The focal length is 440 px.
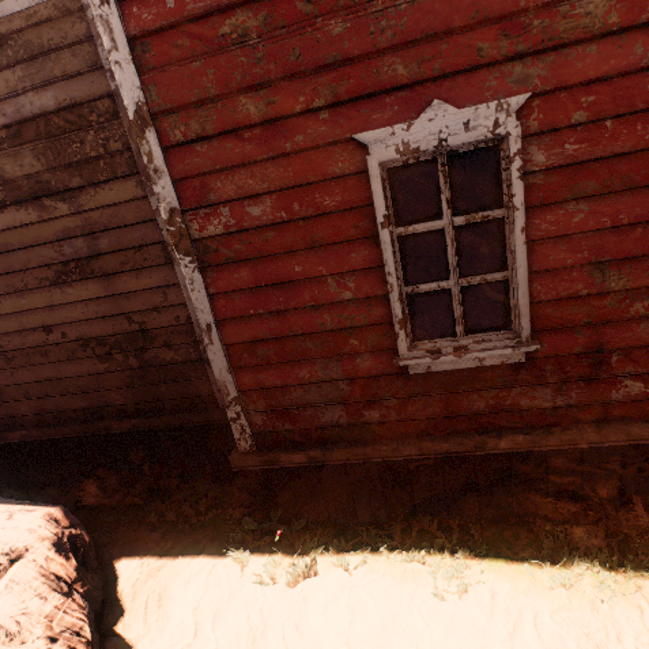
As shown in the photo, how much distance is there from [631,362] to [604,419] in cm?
49

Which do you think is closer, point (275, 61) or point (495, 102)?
point (495, 102)

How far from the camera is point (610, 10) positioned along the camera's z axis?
2.44m

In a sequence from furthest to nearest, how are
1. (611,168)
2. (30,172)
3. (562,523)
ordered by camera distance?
(30,172)
(562,523)
(611,168)

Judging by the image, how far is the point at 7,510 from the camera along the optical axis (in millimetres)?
4358

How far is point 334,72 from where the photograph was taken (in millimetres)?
2841

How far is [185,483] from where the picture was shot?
216 inches

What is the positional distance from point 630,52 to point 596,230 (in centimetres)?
97

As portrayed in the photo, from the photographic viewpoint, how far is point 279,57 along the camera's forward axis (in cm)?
287

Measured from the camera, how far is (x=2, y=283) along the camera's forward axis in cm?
502

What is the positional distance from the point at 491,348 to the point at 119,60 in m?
3.20

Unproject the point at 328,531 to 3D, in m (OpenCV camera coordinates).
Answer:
(0.05, 2.03, 4.12)

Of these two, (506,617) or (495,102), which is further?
(506,617)

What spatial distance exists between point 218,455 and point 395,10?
15.4ft

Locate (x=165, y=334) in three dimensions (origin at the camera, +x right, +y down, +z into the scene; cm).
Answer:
(-171, 12, 481)

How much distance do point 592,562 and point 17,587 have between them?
4.32 meters

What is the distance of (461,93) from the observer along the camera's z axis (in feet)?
8.91

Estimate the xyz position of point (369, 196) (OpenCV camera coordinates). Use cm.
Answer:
(31, -86, 302)

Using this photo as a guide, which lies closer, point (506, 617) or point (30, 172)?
point (506, 617)

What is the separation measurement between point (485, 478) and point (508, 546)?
57 cm

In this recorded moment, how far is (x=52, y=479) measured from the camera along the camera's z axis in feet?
20.0

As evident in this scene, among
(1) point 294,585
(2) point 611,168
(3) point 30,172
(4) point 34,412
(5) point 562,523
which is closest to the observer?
(2) point 611,168

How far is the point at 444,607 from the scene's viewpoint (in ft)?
10.2
